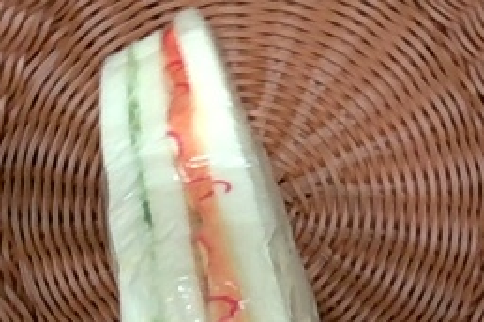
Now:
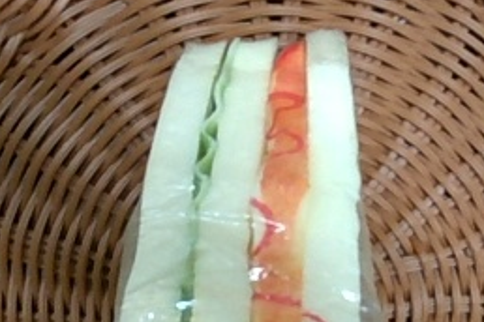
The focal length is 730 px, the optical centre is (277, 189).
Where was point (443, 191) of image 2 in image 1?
[320, 83]
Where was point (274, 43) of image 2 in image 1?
[157, 33]
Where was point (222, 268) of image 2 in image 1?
[159, 177]
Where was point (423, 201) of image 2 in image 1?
[308, 95]
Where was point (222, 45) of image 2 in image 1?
[126, 49]
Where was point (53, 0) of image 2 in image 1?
[13, 67]
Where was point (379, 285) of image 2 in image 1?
[305, 164]
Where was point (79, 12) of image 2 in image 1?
[33, 67]
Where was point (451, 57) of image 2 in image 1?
out of view
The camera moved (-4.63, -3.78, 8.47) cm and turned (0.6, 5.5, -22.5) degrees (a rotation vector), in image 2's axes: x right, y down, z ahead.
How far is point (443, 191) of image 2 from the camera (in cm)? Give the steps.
In image 1: (320, 83)
Lens distortion: small
Corrected for the turn = (320, 83) rotated by (-0.6, -5.5, 22.5) degrees = (287, 102)
Disparity in x = 287 − 443 = -156 px
Pixels from centre = 287 − 277 = 10 px
Depth = (focal length × move right − pixels from centre × move ahead) ÷ disparity = (730 × (-4.63) − 10 × 8.47) ÷ (-156) = (-3379.9 − 84.7) ÷ (-156) = -3464.6 ÷ (-156) = 22.2 cm
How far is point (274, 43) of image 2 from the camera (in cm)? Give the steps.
In image 1: (157, 33)
Lens distortion: small
Corrected for the turn = (157, 33) rotated by (-0.6, -5.5, 22.5) degrees = (155, -10)
Disparity in x = 155 − 274 = -119 px
Pixels from centre = 155 − 277 = -122 px
Depth = (focal length × move right − pixels from centre × move ahead) ÷ disparity = (730 × (-4.63) − (-122) × 8.47) ÷ (-119) = (-3379.9 − (-1033.34)) ÷ (-119) = -2346.56 ÷ (-119) = 19.7 cm
